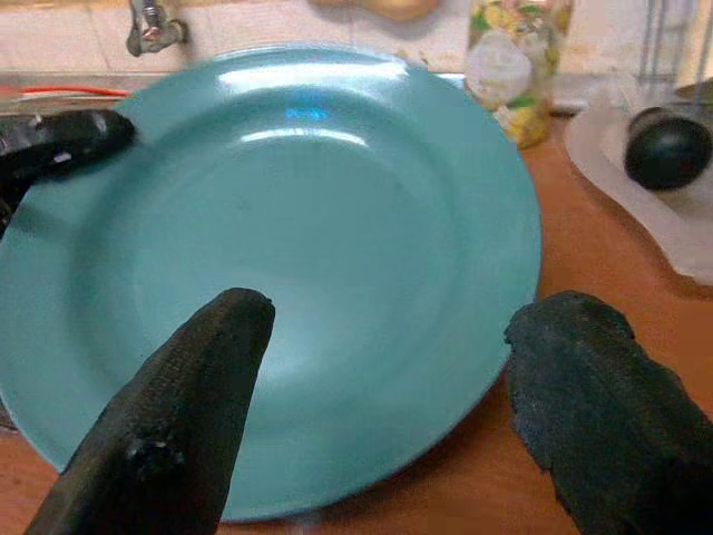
Need depth of the spot at (95, 377) from the camera.
[A] 109.9 cm
[B] 58.5 cm
[C] 31.1 cm
[D] 16.6 cm
=> [D] 16.6 cm
nearer the camera? the spot at (615, 509) or the spot at (7, 339)
[A] the spot at (615, 509)
[B] the spot at (7, 339)
=> [A] the spot at (615, 509)
does the spot at (283, 120) sit further than 10 cm away from the lens
[A] Yes
[B] No
=> [A] Yes
Check if the spot at (199, 166) is closer to camera than the spot at (549, 140).
[A] Yes
[B] No
=> [A] Yes
For this image, determine the depth of the spot at (314, 70).
[A] 5.0 cm
[B] 23.4 cm
[C] 50.4 cm
[D] 10.8 cm
=> [B] 23.4 cm
